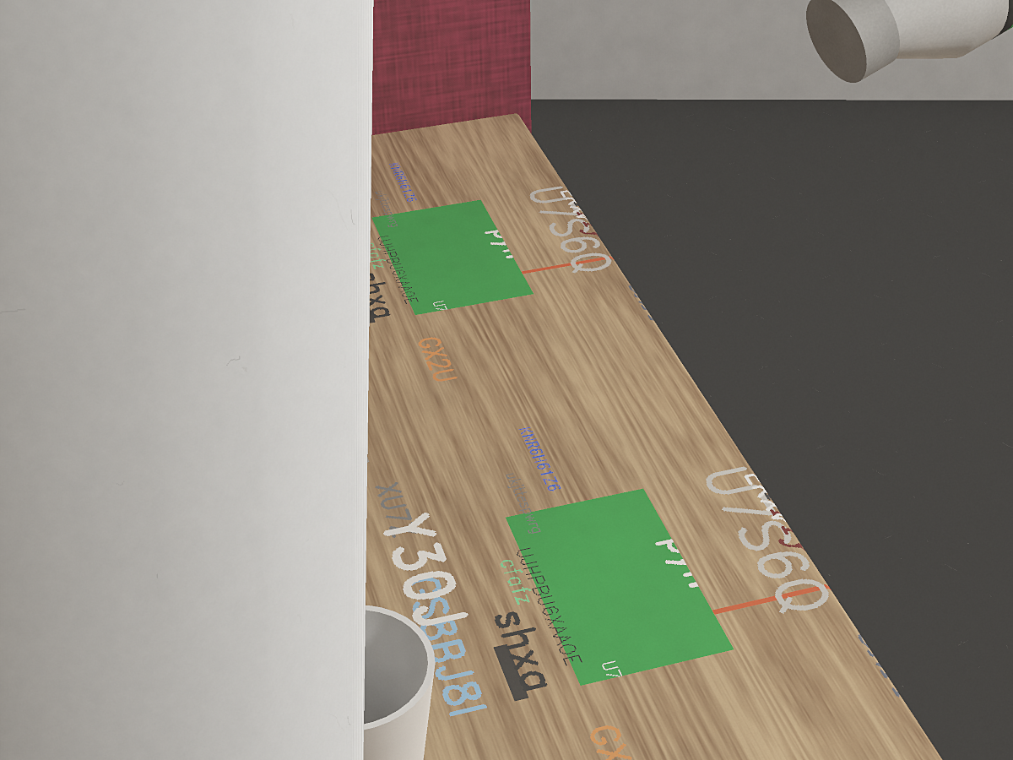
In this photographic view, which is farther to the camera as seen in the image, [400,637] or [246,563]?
[400,637]

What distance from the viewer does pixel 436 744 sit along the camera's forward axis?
748mm

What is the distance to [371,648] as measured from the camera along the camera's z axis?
0.710m

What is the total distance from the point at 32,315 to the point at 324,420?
42mm

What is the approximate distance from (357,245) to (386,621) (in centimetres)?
53.2

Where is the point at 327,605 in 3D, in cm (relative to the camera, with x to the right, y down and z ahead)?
(-2.2, 2.8, 19.9)

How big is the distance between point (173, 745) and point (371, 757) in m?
0.489

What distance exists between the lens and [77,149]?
0.477ft

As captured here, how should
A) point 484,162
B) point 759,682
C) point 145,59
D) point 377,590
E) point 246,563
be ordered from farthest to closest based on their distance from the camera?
point 484,162
point 377,590
point 759,682
point 246,563
point 145,59

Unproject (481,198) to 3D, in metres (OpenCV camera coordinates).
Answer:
(-0.018, -0.131, 1.152)

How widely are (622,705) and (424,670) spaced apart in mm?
124

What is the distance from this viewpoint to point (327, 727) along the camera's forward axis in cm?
21.0

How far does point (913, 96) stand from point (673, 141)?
21.02 inches

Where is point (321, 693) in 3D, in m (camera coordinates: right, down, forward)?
(-0.024, 0.040, 0.205)

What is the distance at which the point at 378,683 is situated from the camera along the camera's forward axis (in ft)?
2.359

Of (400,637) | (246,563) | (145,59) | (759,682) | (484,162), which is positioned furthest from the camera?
(484,162)

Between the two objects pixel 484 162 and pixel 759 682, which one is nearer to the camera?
pixel 759 682

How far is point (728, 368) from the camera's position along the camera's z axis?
2.563 m

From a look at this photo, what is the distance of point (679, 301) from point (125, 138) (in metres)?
2.596

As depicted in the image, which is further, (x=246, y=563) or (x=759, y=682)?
(x=759, y=682)

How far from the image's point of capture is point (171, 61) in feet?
0.484

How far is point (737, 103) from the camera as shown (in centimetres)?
330.2

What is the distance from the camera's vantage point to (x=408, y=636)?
695 millimetres
